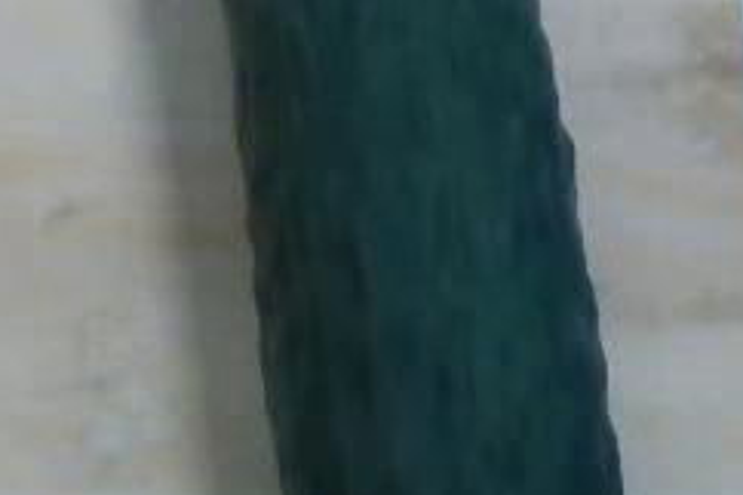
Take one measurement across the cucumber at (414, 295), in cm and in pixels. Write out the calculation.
Actual size ≈ 3.5 cm
Opposite edges: (261, 318), (586, 270)
Apparent size = sqrt((586 - 261)^2 + (318 - 270)^2) = 329 px
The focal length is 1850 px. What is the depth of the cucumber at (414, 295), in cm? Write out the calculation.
Distance from the camera = focal length * actual size / apparent size = 1850 * 3.5 / 329 = 19.7 cm
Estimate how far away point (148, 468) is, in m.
0.221
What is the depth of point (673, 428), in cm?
22.6
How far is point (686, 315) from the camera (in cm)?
23.2
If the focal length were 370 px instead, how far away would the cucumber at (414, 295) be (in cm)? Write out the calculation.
Distance from the camera = focal length * actual size / apparent size = 370 * 3.5 / 329 = 3.9 cm
